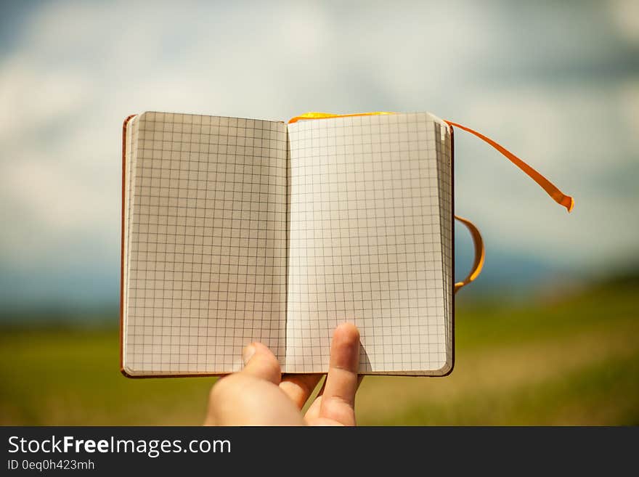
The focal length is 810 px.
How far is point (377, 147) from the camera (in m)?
0.451
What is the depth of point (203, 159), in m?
0.446
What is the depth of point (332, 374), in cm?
44.3
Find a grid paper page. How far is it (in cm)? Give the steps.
Location: (204, 243)
Endpoints: (193, 372), (213, 117)
Size in pixels = √((213 - 193)² + (372 - 117)²) = 256 px
True size ≈ 14.1 cm
Depth = focal length × true size / size in pixels = 810 × 14.1 / 256 = 44.6 cm
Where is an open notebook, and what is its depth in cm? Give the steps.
Location: (287, 243)
Endpoints: (124, 246), (452, 240)
Size in pixels = √((452 - 124)² + (246 - 240)²) = 328 px
True size ≈ 18.2 cm
Depth = focal length × true size / size in pixels = 810 × 18.2 / 328 = 44.9 cm
